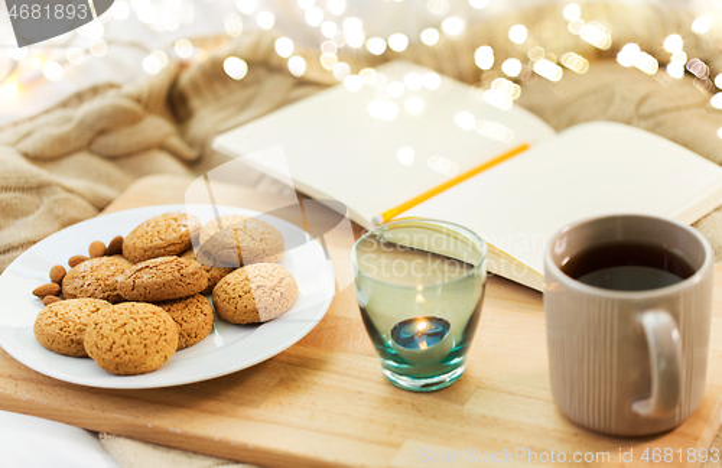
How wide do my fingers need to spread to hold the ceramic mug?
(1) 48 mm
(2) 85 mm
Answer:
(2)
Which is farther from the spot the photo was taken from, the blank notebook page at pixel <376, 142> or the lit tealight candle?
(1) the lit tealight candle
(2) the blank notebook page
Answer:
(2)
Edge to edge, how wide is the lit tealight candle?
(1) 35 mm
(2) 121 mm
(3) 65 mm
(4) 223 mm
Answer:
(1)
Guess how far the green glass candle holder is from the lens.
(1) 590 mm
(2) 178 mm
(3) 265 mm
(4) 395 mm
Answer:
(1)
